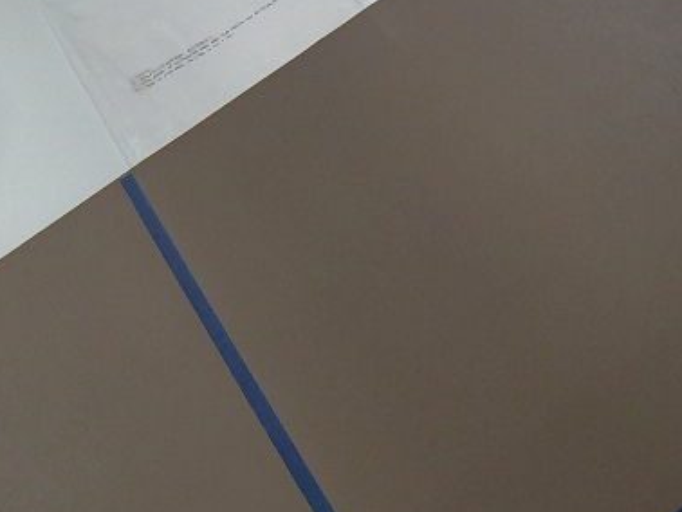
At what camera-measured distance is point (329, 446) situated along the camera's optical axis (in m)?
0.482

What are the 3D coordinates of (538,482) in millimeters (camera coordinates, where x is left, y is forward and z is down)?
(-105, 439, 121)

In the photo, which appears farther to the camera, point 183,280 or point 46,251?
point 46,251

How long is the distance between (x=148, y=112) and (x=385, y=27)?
267mm

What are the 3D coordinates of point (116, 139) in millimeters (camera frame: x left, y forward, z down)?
(197, 769, -103)

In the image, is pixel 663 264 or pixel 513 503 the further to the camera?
pixel 663 264

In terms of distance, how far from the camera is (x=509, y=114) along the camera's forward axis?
541 mm

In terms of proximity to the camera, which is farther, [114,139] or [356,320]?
[114,139]

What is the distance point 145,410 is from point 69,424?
50 mm

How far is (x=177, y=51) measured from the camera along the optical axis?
79.3cm

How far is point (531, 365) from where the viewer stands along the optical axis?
467 millimetres

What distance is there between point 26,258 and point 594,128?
392 mm

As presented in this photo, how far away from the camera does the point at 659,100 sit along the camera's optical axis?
514 mm

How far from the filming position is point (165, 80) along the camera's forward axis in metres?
0.783

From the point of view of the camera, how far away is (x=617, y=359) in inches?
17.86

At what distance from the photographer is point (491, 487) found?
44.5cm

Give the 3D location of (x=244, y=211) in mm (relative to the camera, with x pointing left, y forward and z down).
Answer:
(63, 567, -29)

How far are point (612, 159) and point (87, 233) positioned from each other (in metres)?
0.354

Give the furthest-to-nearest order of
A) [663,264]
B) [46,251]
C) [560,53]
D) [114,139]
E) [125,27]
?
[125,27], [114,139], [46,251], [560,53], [663,264]

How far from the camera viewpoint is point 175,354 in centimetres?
53.6

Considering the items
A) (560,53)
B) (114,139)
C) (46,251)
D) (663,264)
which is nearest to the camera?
(663,264)

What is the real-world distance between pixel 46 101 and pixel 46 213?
0.123 m

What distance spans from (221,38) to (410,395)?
438mm
